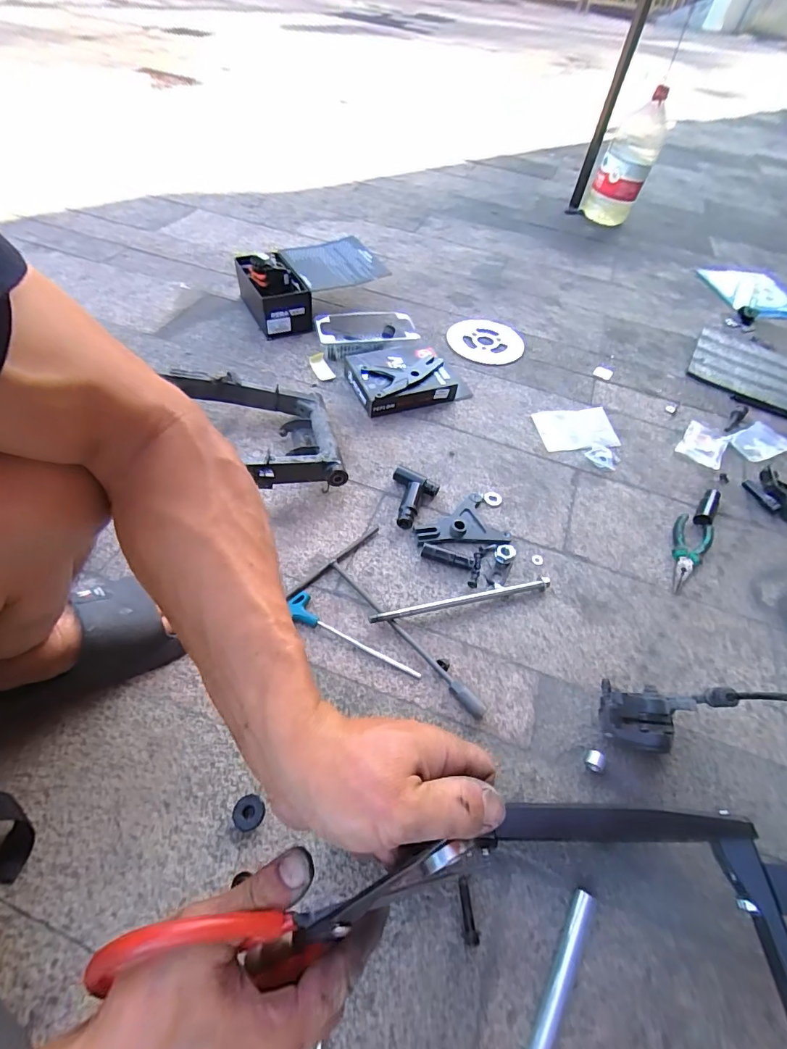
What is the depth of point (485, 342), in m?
1.020
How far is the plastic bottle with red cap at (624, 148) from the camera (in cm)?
142.4
